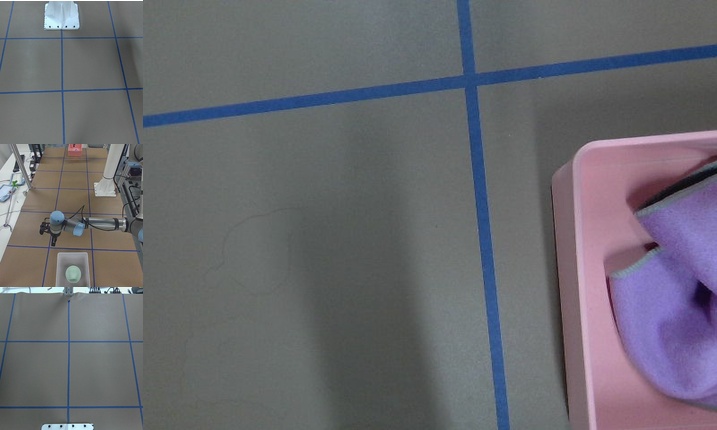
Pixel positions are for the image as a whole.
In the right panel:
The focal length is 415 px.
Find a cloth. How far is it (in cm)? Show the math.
Position in the image: (671, 313)
Opposite edges: (663, 191), (663, 392)
Apparent size = 392 - 191 = 201 px
Physical size ~ 16.0 cm
Depth = focal length * physical size / apparent size = 415 * 16.0 / 201 = 33.0 cm
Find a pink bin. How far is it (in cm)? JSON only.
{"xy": [599, 233], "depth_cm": 34.0}
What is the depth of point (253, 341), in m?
0.367
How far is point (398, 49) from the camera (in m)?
0.347
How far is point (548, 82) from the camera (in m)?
0.339
